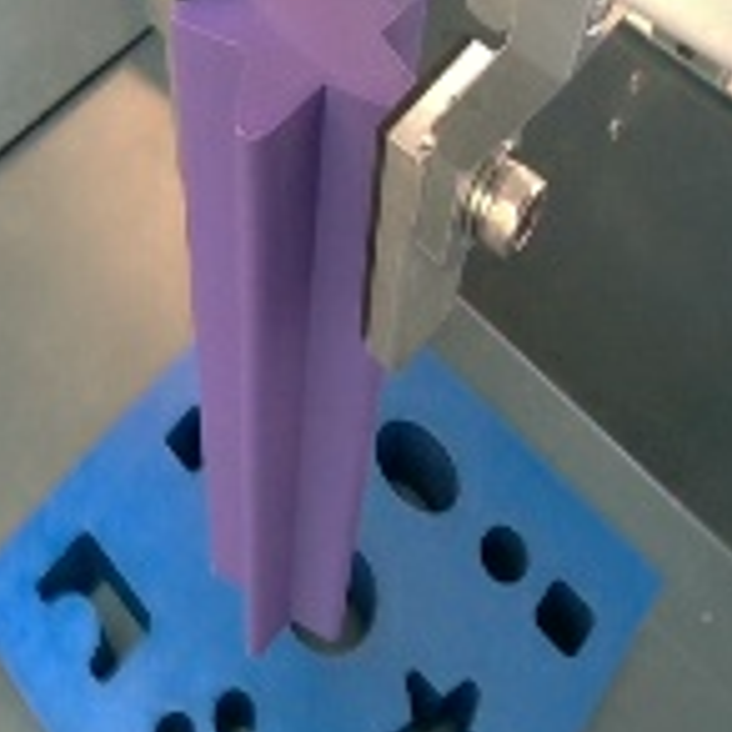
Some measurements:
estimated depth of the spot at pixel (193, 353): 401 millimetres.
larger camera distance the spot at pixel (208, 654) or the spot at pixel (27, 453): The spot at pixel (27, 453).
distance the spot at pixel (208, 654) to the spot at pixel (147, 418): 97 millimetres.
